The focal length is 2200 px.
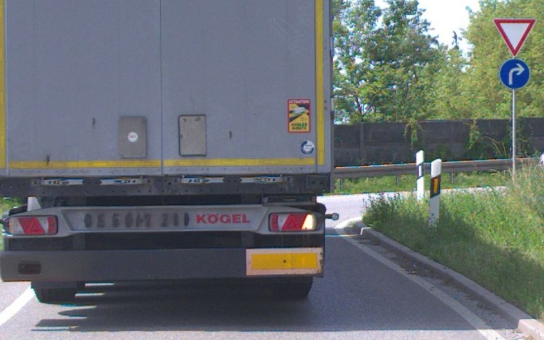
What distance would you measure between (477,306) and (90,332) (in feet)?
11.9

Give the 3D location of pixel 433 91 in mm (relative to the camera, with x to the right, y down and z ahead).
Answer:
(5099, -2455, 69431)

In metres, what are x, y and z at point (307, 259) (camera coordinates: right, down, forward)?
(0.26, 0.66, 16.24)

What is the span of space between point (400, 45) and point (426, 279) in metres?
50.0

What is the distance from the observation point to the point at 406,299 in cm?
1929

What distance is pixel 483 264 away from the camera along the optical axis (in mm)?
21536

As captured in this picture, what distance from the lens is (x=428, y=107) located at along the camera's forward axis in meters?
69.4

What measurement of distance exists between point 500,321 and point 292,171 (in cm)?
224

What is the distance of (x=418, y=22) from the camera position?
71.2 meters

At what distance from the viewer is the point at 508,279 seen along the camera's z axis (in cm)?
1947

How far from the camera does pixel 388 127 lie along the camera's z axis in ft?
212

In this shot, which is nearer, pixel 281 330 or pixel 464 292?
pixel 281 330

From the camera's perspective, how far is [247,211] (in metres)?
19.8

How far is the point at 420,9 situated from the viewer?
71.4m

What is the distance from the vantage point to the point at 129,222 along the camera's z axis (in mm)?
16319

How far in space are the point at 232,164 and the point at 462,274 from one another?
18.7ft

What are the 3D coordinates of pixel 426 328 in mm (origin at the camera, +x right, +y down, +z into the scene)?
(1163, 1186, 16627)

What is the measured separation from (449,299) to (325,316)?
71.3 inches

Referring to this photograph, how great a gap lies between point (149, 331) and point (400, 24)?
5540 centimetres
